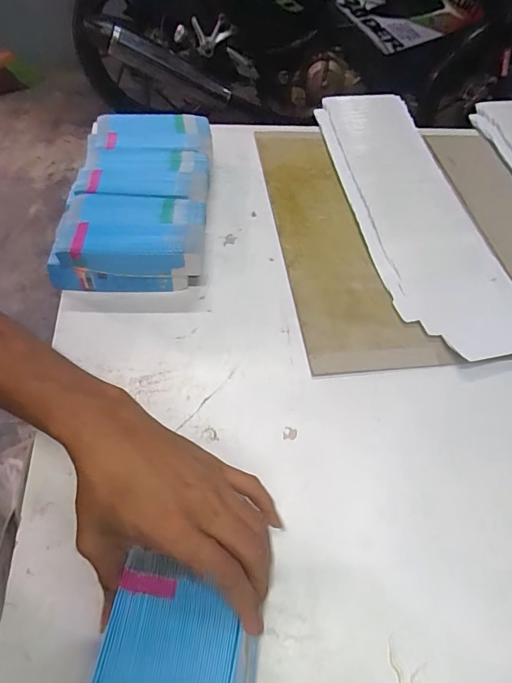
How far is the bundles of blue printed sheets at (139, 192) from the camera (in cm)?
53.5
